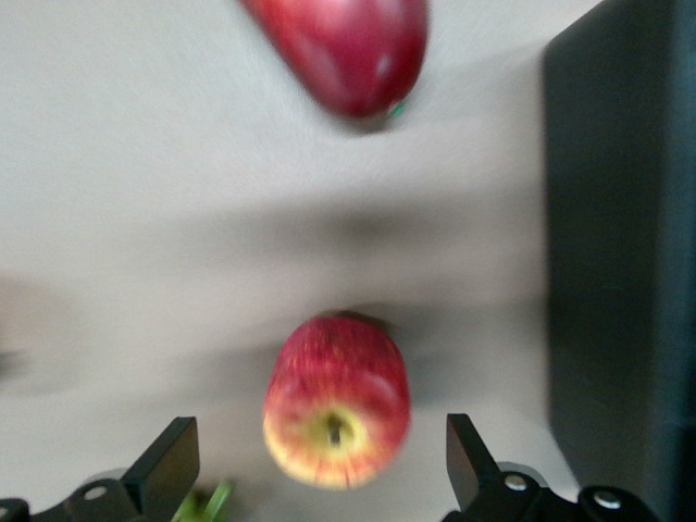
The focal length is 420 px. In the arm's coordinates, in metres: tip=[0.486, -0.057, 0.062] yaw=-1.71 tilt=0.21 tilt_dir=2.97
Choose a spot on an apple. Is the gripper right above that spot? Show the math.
Apple: pixel (338, 400)
Going straight down, the gripper lands at: (326, 411)
Gap right in the image ~ 0.005 m
Gap up in the image ~ 0.005 m
Image right, in the arm's axes = (cos(yaw), sin(yaw)) = (cos(-1.71), sin(-1.71)) = (-0.139, -0.990)
Image up, in the arm's axes = (-sin(yaw), cos(yaw)) = (0.990, -0.139)
Move = gap right * image right + gap up * image up = 0.005 * (-0.139, -0.990) + 0.005 * (0.990, -0.139) = (0.004, -0.006) m
New position = tip + move = (0.486, -0.057) + (0.004, -0.006) = (0.490, -0.063) m
Distance to move = sqrt(0.004**2 + (-0.006)**2) = 0.007 m
Lined up (within 0.02 m)? 0.007 < 0.02, so yes
